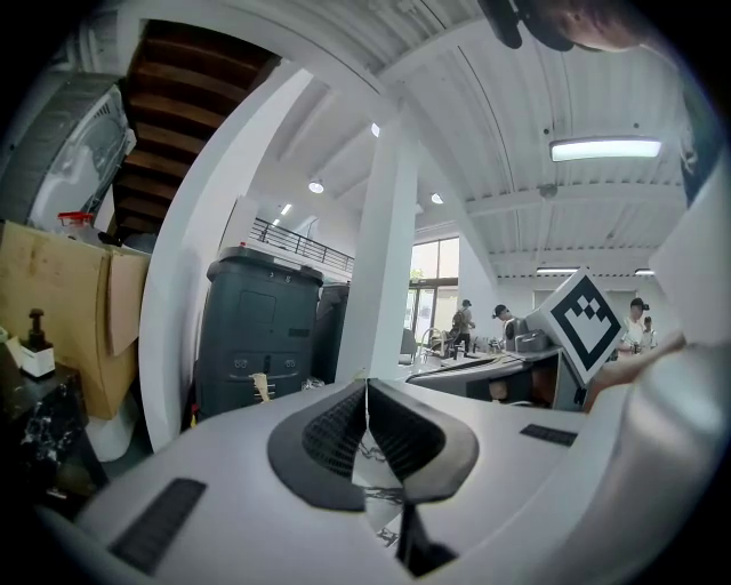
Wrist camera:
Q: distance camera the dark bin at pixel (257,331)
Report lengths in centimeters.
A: ~66.1 centimeters.
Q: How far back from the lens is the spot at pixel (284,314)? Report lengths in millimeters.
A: ~755 millimeters.
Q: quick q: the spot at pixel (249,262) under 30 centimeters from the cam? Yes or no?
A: No.
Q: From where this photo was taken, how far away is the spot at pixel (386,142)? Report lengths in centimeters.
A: ~96.2 centimeters.
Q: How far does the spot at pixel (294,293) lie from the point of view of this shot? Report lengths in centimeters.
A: ~79.2 centimeters.
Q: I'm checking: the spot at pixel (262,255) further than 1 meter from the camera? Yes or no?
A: No.
